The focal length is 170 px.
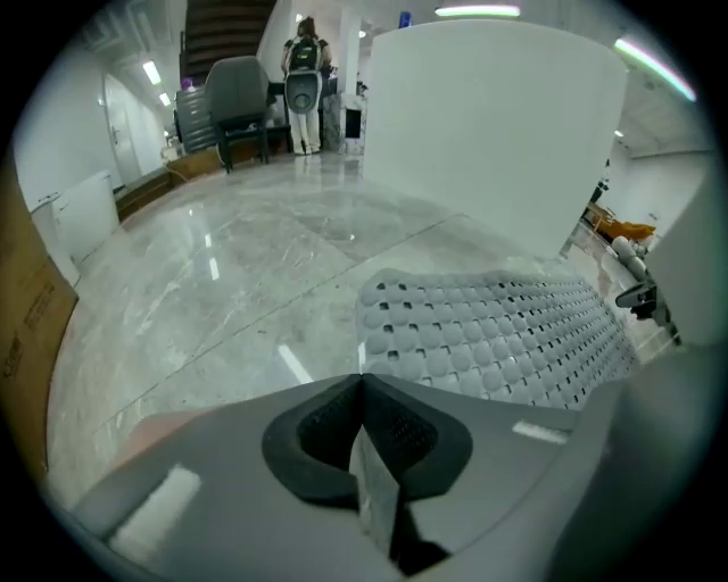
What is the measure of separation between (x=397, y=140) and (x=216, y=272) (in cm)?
65.0

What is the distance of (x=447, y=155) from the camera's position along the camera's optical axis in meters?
0.401

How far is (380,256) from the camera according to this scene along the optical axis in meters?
0.267

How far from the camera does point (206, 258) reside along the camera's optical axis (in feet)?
0.804

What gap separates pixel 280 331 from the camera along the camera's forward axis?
16.7cm

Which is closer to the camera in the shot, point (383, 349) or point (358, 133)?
point (383, 349)

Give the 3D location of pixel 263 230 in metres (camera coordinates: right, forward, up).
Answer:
(-0.206, 0.310, 0.121)

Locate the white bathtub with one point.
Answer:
[489,125]

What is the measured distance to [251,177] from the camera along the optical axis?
70.5 centimetres

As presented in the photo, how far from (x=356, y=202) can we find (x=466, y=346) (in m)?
0.412

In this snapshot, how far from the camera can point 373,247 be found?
0.931 feet

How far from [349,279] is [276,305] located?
0.097 m

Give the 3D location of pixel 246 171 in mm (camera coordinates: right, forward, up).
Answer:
(-824, 914, 826)

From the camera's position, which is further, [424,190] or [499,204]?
[424,190]

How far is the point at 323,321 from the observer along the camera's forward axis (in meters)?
0.180

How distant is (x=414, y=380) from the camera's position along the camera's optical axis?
13.2 cm

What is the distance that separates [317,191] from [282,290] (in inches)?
16.52

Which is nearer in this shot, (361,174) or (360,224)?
(360,224)
